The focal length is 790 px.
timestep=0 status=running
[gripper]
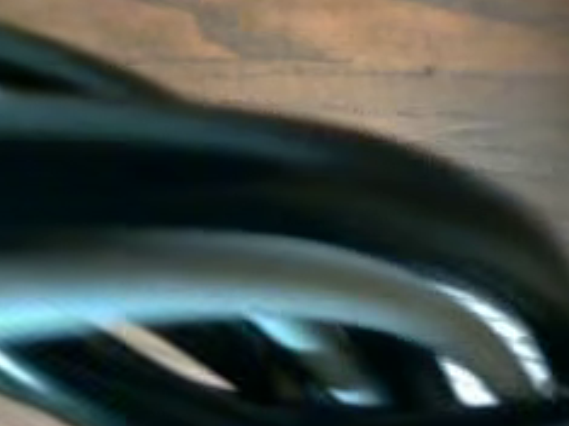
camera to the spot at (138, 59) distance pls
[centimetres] 20.9 cm
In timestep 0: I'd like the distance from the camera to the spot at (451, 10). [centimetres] 16.4 cm
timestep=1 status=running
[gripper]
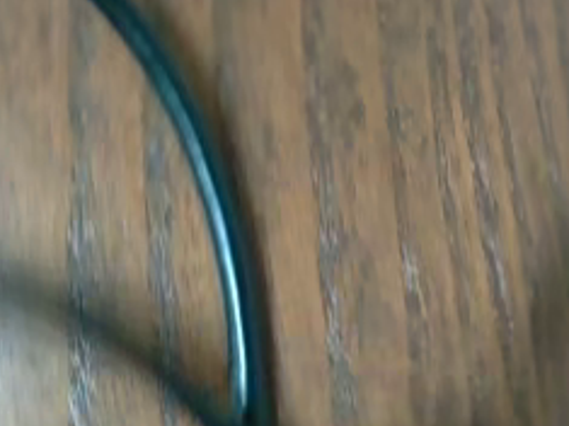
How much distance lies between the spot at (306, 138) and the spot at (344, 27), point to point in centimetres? 1.7 cm
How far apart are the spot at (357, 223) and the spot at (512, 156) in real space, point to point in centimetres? 2.5 cm
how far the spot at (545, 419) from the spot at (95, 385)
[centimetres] 6.0 cm
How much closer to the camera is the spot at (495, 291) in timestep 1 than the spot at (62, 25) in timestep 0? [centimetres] 11.5 cm
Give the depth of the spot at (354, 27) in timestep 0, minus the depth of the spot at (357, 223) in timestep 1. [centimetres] 6.8 cm
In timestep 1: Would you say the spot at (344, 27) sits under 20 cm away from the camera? yep
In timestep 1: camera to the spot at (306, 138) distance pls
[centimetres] 10.9 cm
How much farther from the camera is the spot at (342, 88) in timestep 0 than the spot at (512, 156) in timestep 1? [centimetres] 6.6 cm
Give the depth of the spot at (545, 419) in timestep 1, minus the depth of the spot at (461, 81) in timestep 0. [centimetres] -5.8 cm
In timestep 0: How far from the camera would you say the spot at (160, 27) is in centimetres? 20.5 cm
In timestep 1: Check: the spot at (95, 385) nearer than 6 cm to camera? nope
